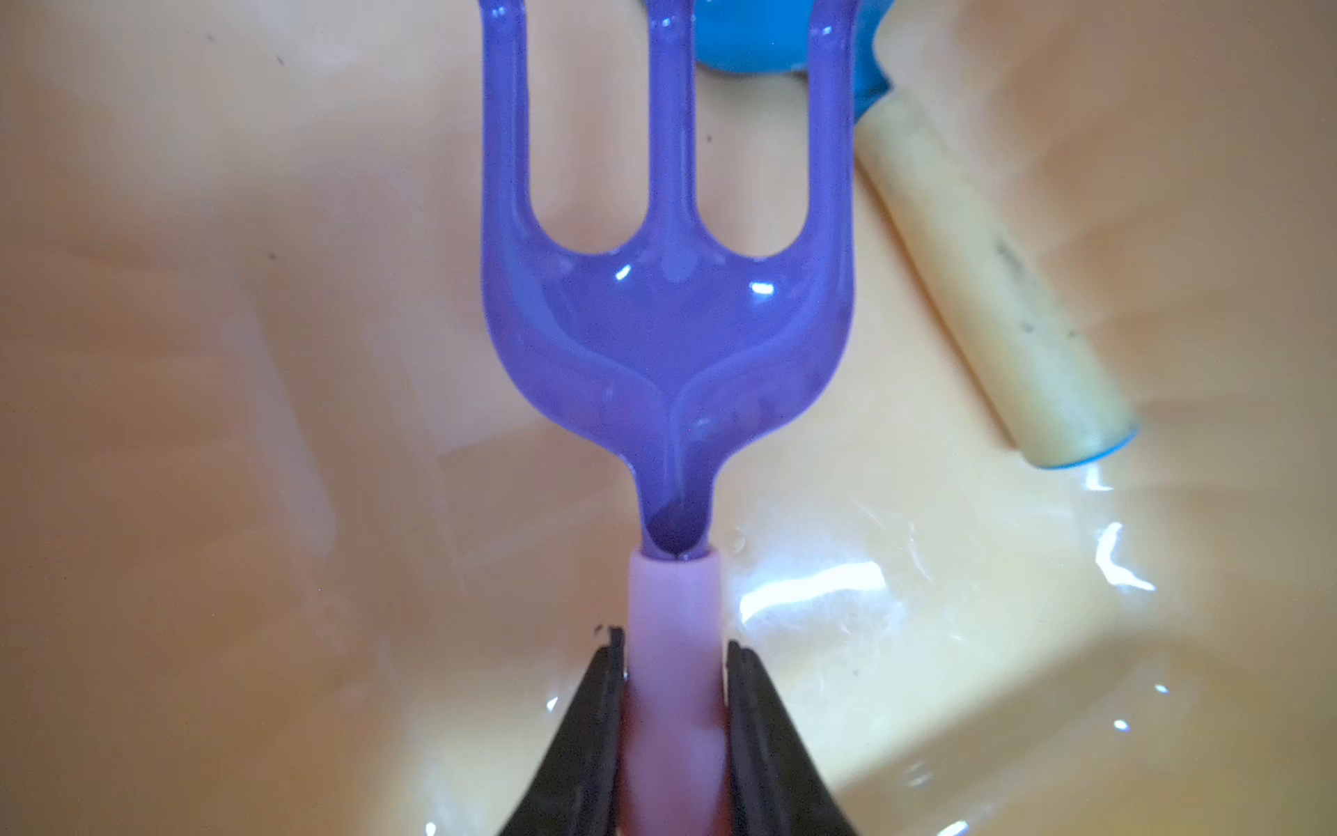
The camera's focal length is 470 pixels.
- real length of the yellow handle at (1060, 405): 10.0 centimeters
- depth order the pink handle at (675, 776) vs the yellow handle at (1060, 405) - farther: the yellow handle
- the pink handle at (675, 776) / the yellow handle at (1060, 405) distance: 11.7 centimeters
